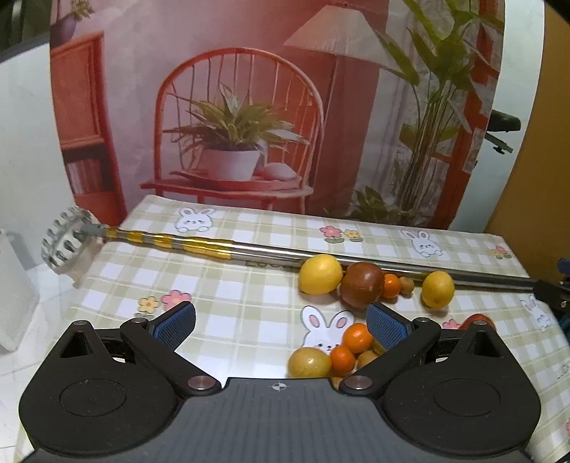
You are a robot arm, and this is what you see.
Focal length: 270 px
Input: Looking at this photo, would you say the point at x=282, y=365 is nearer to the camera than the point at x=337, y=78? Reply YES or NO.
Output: YES
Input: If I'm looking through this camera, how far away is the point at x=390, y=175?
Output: about 0.665m
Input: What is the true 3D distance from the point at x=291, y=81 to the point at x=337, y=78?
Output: about 0.105m
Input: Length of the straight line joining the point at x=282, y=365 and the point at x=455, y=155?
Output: about 0.718m
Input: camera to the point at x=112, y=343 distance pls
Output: about 0.082m
